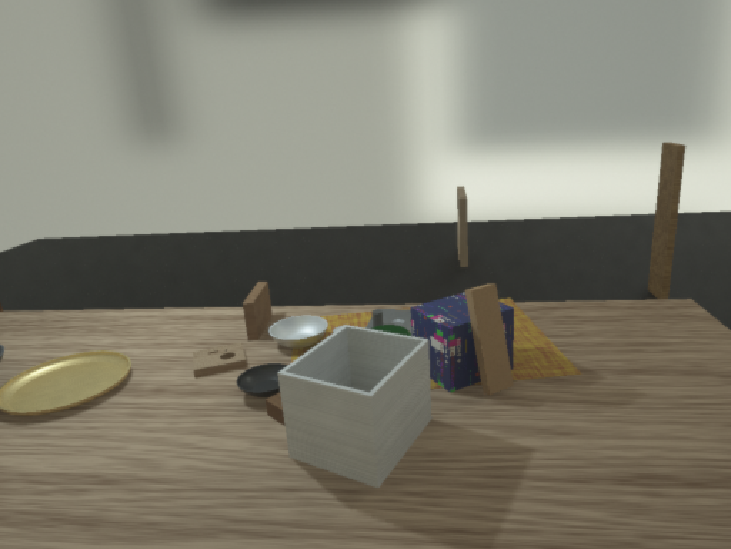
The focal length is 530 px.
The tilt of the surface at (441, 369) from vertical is 0°.
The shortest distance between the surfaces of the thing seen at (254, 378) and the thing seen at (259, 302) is 0.155 metres.
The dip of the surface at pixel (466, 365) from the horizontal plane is 90°.
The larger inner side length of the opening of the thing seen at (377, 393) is 0.139 metres.
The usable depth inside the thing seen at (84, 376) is 0.014 metres.
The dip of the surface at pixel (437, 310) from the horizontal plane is 1°.
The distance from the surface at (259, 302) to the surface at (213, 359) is 0.158 metres.
